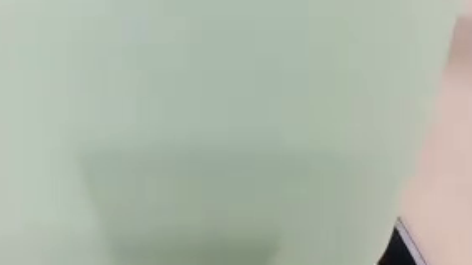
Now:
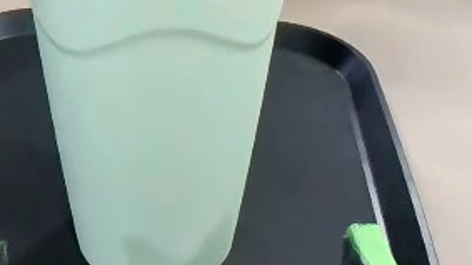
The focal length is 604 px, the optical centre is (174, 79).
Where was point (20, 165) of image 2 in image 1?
out of view
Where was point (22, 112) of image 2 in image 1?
out of view
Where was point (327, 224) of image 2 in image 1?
out of view
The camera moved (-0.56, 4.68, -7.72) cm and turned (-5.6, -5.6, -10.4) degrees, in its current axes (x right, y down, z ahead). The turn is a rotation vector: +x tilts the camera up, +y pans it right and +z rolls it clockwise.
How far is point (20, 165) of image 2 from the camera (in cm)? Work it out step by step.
Same point in image 1: out of view, so can't triangulate
Estimated depth ≈ 27.3 cm
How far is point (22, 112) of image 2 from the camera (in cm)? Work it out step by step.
Same point in image 1: out of view, so can't triangulate
Estimated depth ≈ 30.9 cm
